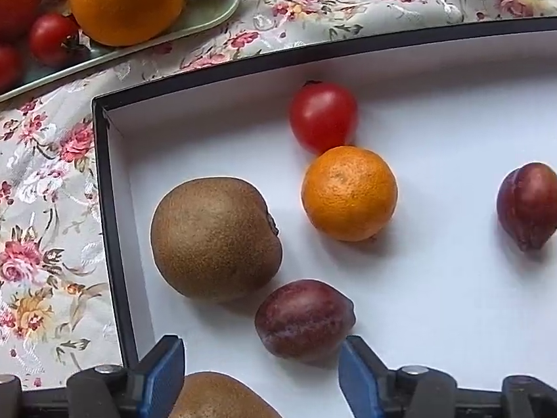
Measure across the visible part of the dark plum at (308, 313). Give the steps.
Actual size: about 3.8 cm
Edges: (275, 356), (331, 286)
Size in the image = sqrt((331 - 275)^2 + (356 - 286)^2) = 90 px
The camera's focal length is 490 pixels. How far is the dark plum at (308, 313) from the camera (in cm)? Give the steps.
Distance = focal length * actual size / size in the image = 490 * 3.8 / 90 = 20.7 cm
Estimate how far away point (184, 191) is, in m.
0.204
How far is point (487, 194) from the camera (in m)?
0.234
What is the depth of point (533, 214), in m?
0.198
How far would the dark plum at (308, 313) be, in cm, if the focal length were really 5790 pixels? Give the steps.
Distance = focal length * actual size / size in the image = 5790 * 3.8 / 90 = 244.5 cm
